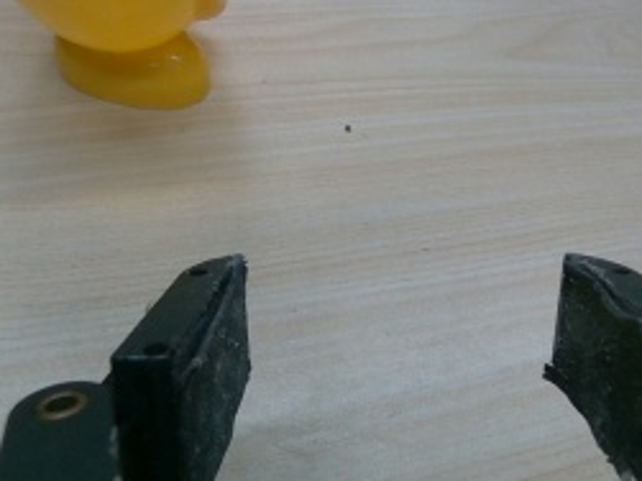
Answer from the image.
true distance the spot at pixel (x=180, y=149) to the spot at pixel (x=182, y=472):
13 centimetres
dist the spot at pixel (x=257, y=188) to the spot at pixel (x=274, y=451):
8 centimetres
the spot at pixel (x=482, y=223) to the spot at pixel (x=344, y=70) straight line:
8 centimetres
